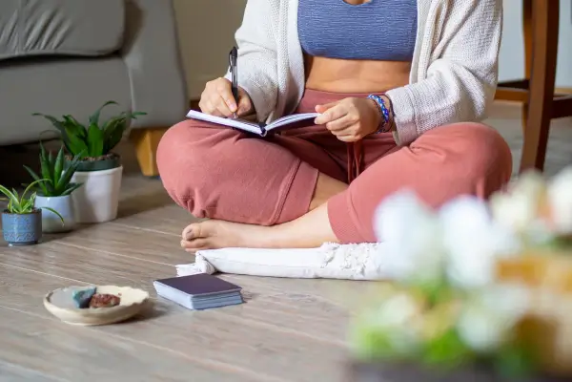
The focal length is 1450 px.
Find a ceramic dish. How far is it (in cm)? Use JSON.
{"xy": [98, 314], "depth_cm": 226.4}
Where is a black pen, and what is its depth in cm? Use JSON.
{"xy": [234, 74], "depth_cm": 258.1}
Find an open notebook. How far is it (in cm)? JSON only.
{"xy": [253, 125], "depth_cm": 253.3}
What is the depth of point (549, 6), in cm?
333.2
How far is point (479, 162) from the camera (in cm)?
241.9
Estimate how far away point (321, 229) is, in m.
2.56
